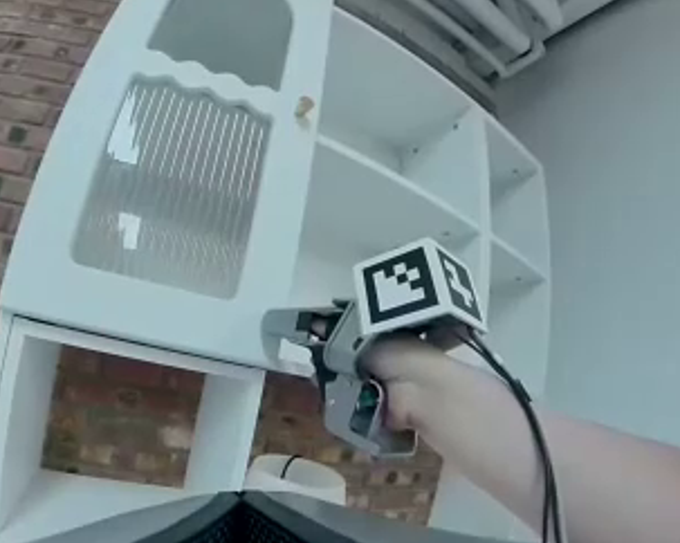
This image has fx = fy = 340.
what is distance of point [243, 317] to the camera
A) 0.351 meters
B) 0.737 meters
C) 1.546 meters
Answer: A
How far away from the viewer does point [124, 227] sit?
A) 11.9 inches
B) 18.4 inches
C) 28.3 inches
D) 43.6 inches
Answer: A
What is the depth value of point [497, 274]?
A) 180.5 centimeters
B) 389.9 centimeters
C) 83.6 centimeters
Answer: C
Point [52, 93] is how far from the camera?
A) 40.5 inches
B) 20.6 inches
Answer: B
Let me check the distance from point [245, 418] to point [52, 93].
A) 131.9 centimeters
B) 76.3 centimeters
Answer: B
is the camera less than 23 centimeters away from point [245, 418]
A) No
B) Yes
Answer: A
